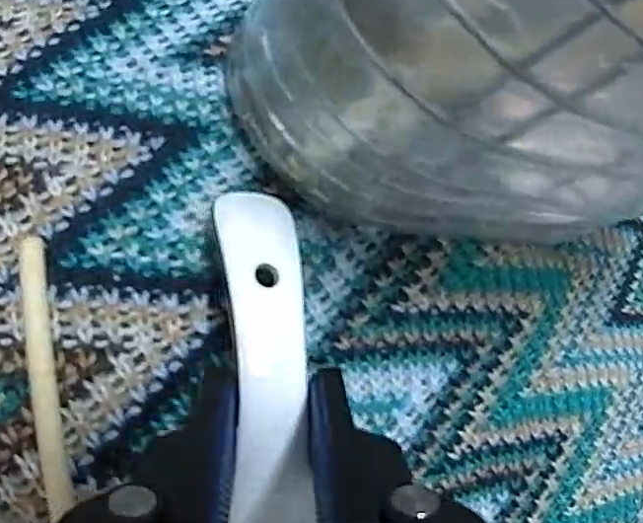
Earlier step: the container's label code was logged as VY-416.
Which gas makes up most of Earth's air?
Nitrogen
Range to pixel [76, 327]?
Looks like 4.6 in.
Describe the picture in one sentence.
A black gripper is around a shiny silver handle-like piece with a hole near its end, with a clear rounded container and a thin pale stick nearby on a zigzag-patterned knit fabric.
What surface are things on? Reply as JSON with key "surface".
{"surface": "zigzag-patterned knit fabric"}
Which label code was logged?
The logged label code was VY-416.
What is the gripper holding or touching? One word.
Handle
